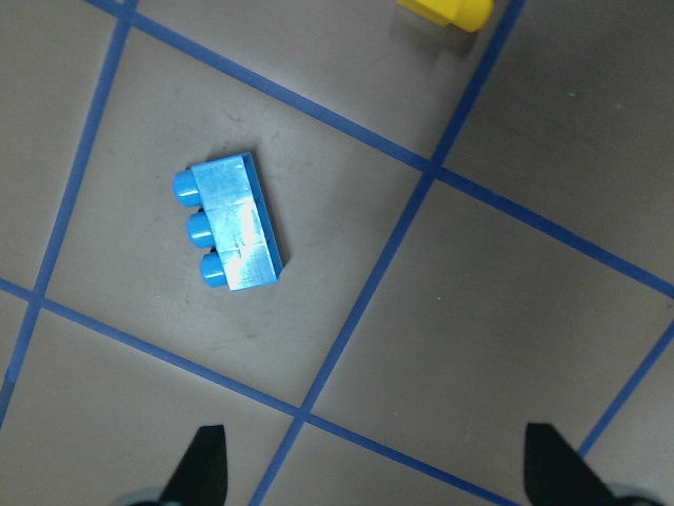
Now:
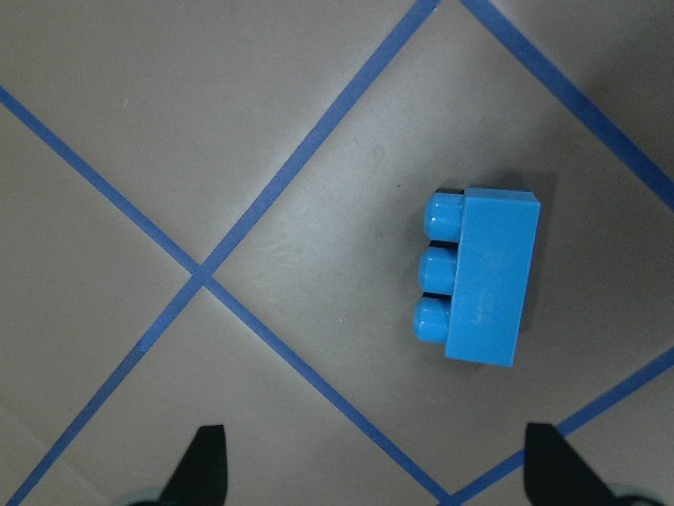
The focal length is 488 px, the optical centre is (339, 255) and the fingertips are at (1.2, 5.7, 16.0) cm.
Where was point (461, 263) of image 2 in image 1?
[210, 218]
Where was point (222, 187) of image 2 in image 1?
[26, 222]
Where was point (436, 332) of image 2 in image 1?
[219, 276]
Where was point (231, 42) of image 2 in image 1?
out of view
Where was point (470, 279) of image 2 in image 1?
[222, 228]
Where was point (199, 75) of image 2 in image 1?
out of view
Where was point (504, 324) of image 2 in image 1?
[259, 252]
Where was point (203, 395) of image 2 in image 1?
[80, 401]
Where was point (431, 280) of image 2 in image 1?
[198, 239]
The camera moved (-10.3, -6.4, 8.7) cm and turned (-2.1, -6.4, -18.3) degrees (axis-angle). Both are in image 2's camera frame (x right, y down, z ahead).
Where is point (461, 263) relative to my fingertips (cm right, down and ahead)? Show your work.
Same point in image 1: (210, 218)
Lens distortion: small
With the camera's turn undone = (210, 218) rotated by (2.1, 6.4, 18.3) degrees = (286, 172)
Disparity in x = 286 - 461 = -175 px
Pixels from centre = 286 - 339 = -53 px
Depth = (focal length * move right - pixels from centre * move ahead) / disparity = (488 * (-10.3) - (-53) * 8.7) / (-175) = (-5026.4 - (-461.1)) / (-175) = -4565.3 / (-175) = 26.1 cm
Right of the camera = (x - centre x) * depth / focal length = (461 - 339) * 26.1 / 488 = 6.5 cm
Down from the camera = (y - centre y) * depth / focal length = (263 - 255) * 26.1 / 488 = 0.4 cm
From the fingertips = (right, down, depth) - fingertips = (6.5, 0.4, 26.1) - (1.2, 5.7, 16.0) = (5.3, -5.3, 10.1) cm
Would the fingertips close on that exact spot? no
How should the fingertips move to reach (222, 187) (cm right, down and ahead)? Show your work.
Same point in image 1: (26, 222)
Lens distortion: small
With the camera's turn undone = (26, 222) rotated by (2.1, 6.4, 18.3) degrees = (122, 123)
Disparity in x = 122 - 222 = -100 px
Pixels from centre = 122 - 339 = -217 px
Depth = (focal length * move right - pixels from centre * move ahead) / disparity = (488 * (-10.3) - (-217) * 8.7) / (-100) = (-5026.4 - (-1887.9)) / (-100) = -3138.5 / (-100) = 31.4 cm
Right of the camera = (x - centre x) * depth / focal length = (222 - 339) * 31.4 / 488 = -7.5 cm
Down from the camera = (y - centre y) * depth / focal length = (187 - 255) * 31.4 / 488 = -4.4 cm
From the fingertips = (right, down, depth) - fingertips = (-7.5, -4.4, 31.4) - (1.2, 5.7, 16.0) = (-8.7, -10.1, 15.4) cm
Would the fingertips close on that exact spot? no
